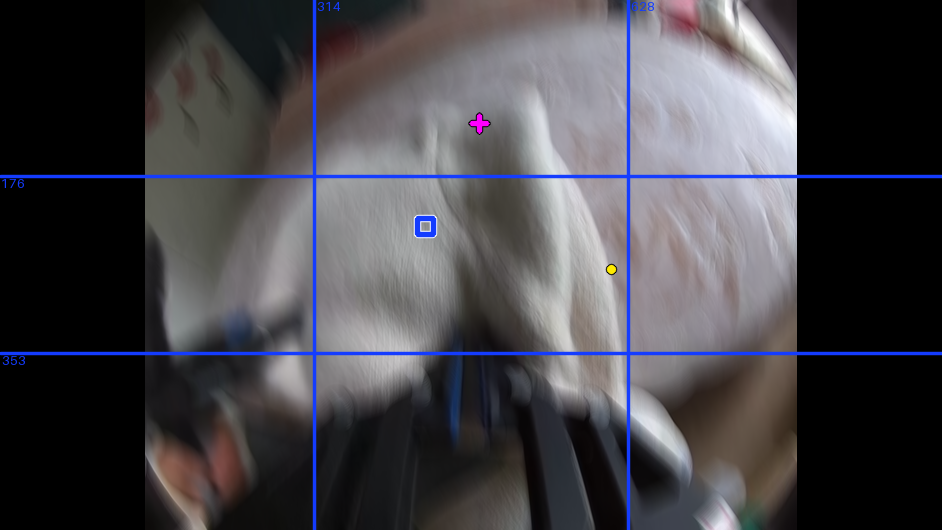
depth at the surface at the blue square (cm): 13
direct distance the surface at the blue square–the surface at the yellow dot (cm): 12
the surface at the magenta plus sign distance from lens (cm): 15
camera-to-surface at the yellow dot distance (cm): 15
